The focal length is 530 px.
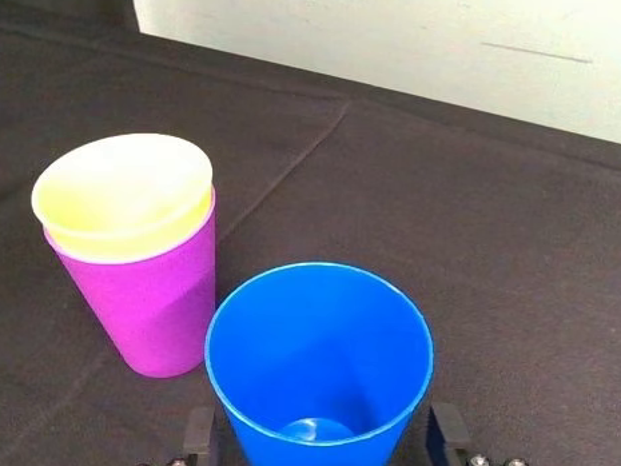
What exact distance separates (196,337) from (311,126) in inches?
8.94

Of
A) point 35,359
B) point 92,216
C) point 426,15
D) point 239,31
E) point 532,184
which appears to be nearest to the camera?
point 92,216

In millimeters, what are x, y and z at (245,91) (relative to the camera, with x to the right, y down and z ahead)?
(-56, -120, 449)

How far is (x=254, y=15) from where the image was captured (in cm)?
80.2

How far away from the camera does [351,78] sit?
774mm

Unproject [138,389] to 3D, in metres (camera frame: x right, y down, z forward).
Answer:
(-0.077, 0.069, 0.228)

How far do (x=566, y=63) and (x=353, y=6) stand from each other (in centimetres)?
27.6

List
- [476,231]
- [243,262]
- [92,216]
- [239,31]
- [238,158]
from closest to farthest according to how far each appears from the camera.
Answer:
[92,216]
[243,262]
[476,231]
[238,158]
[239,31]

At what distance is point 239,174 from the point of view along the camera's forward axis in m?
0.356

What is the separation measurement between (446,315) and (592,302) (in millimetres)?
76

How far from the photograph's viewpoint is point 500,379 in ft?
0.767

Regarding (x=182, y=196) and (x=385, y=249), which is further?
(x=385, y=249)

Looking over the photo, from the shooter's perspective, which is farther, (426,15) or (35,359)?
(426,15)

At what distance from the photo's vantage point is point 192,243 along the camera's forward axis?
187mm

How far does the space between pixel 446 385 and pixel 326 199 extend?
145 millimetres

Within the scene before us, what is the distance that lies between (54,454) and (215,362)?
0.102m

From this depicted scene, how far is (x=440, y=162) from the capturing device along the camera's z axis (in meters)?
0.366

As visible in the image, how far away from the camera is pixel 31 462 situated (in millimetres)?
201

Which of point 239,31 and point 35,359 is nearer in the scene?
point 35,359

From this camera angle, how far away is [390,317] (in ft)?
0.542

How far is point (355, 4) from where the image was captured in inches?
27.90

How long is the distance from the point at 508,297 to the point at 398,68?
523 mm

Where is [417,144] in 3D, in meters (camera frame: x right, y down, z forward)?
(0.076, -0.063, 0.383)
